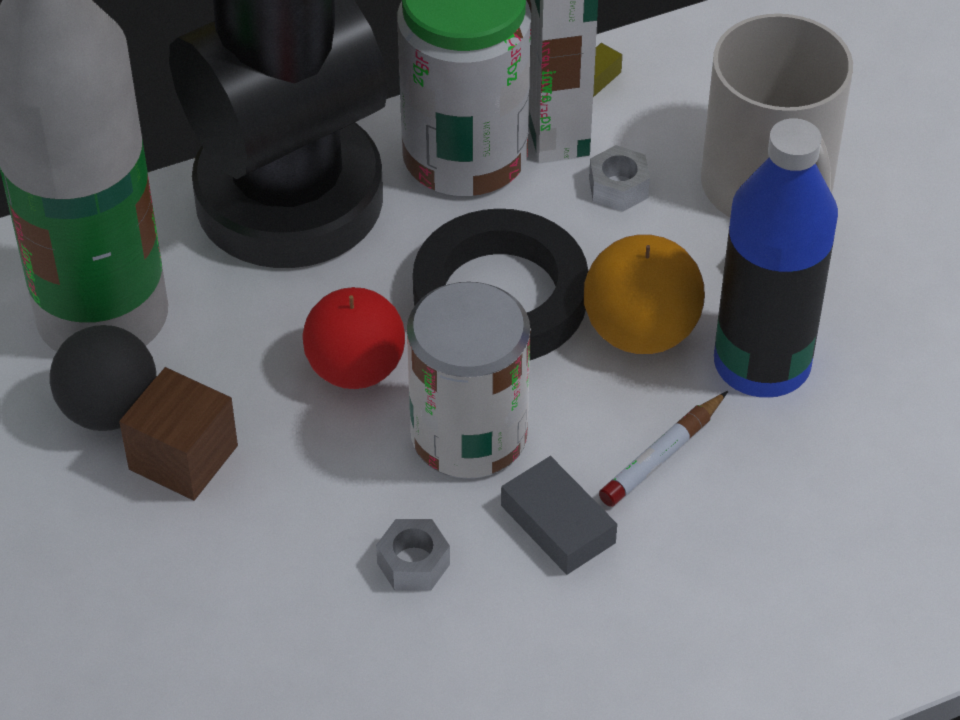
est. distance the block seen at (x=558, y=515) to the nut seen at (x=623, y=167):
1 foot
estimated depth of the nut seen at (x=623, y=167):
5 feet
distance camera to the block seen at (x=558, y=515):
5 feet
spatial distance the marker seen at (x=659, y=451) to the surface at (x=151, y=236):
1 foot
